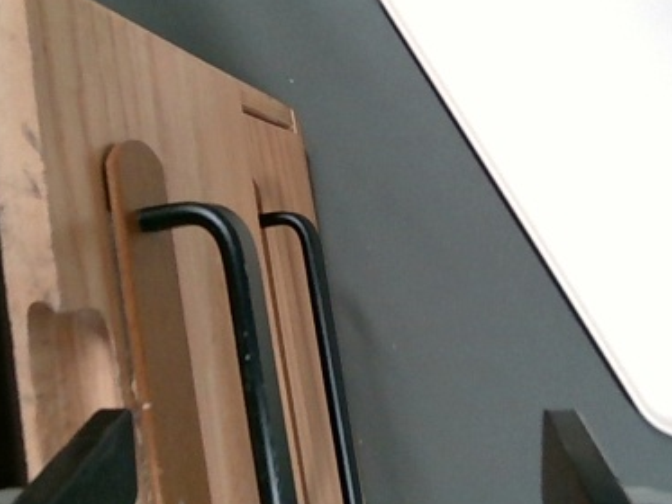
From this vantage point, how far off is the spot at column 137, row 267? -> 19.8 centimetres.
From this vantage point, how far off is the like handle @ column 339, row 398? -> 35.5 centimetres.
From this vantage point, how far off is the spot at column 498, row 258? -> 44.5 centimetres.
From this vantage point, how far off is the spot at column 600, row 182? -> 42.7 centimetres.
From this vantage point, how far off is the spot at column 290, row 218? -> 34.7 centimetres.
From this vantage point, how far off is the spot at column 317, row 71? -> 46.9 centimetres.
